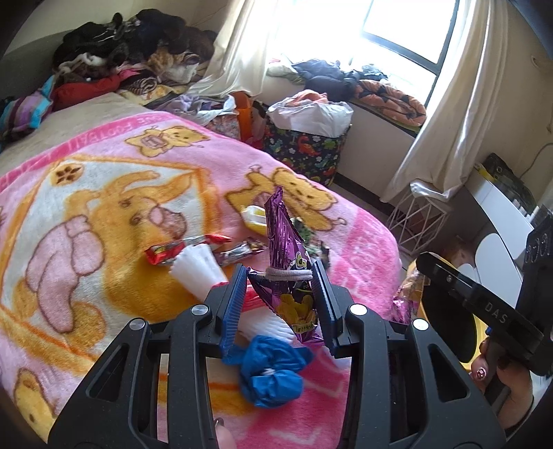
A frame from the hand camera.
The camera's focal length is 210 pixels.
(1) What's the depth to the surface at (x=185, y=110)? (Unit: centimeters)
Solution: about 108.6 cm
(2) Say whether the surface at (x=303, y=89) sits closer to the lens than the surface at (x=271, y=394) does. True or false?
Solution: false
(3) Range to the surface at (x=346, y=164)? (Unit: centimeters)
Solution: about 152.6 cm
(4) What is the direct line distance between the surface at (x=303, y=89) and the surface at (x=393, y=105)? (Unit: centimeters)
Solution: about 67.5 cm
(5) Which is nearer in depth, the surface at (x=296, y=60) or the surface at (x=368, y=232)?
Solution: the surface at (x=368, y=232)
